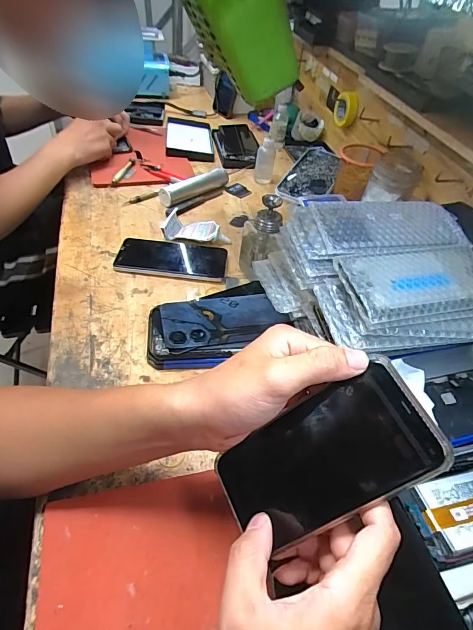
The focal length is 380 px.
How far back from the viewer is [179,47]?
1207 millimetres

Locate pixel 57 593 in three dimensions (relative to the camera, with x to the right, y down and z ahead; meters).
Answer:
(-0.137, 0.212, 0.291)

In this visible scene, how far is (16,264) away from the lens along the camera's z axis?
67.1 cm

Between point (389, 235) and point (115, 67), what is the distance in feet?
2.545

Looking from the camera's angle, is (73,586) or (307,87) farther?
(307,87)

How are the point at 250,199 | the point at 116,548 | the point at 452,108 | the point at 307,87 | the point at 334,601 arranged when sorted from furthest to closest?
the point at 307,87, the point at 250,199, the point at 452,108, the point at 116,548, the point at 334,601

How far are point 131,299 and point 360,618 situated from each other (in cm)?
41.4

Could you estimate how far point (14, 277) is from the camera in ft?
2.206

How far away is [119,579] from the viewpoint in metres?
0.300

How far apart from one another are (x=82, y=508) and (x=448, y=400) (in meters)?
0.359

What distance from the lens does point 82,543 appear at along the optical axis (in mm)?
314

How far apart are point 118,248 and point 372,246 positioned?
1.205 feet

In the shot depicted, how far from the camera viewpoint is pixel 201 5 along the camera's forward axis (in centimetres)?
31.0

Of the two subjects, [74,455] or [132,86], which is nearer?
[74,455]

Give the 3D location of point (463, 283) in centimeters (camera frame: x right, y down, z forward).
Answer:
(22.9, -3.2, 38.4)

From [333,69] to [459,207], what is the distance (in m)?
0.508

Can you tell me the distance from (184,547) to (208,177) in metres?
0.596

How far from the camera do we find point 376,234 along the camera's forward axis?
1.381 ft

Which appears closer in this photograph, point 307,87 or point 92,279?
point 92,279

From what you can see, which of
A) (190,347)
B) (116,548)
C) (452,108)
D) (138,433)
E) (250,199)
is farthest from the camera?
(250,199)

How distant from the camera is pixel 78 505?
13.04 inches

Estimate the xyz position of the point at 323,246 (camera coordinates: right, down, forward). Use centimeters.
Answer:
(9.5, -7.5, 41.8)

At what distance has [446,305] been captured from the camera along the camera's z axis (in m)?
0.366
